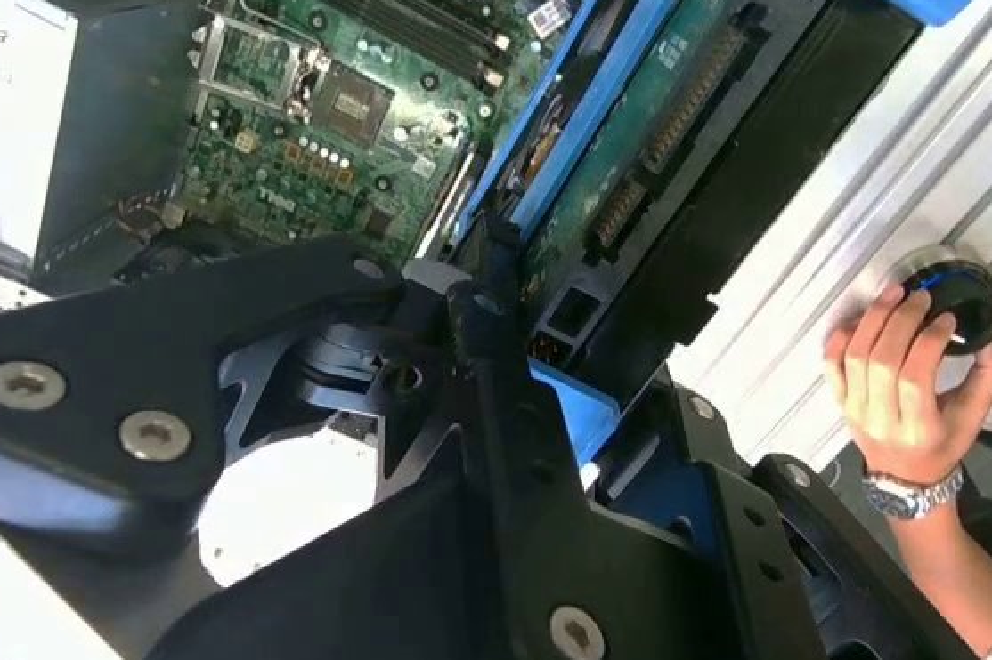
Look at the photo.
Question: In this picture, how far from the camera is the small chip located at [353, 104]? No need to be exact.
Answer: 45 centimeters

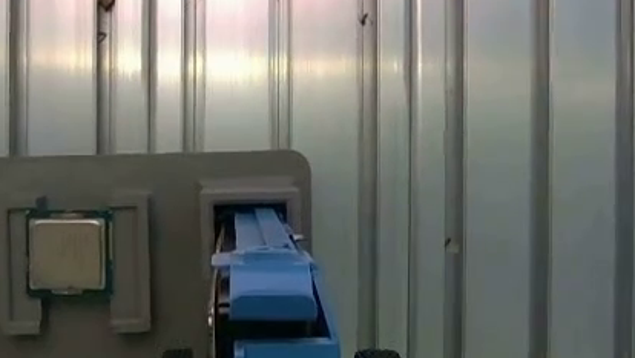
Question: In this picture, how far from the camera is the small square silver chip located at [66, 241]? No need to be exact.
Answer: 26 centimeters

